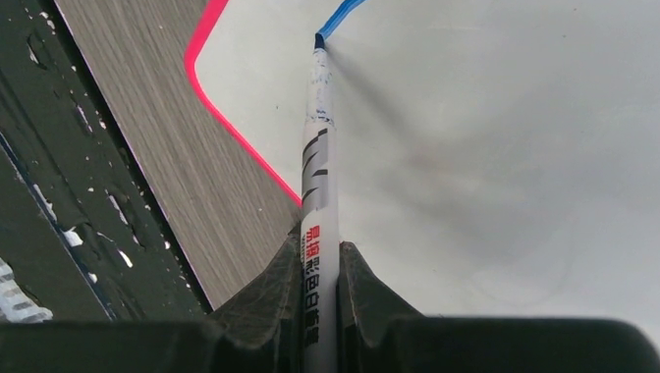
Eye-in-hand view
How far does the camera sit from the spot at pixel <154, 221>?
approx. 26.3 cm

is the spot at pixel <194, 125> further away than 40 cm from cam
no

Would you say the spot at pixel <246, 96> is behind the spot at pixel <133, 70>, depth-wise, from the camera's view?
no

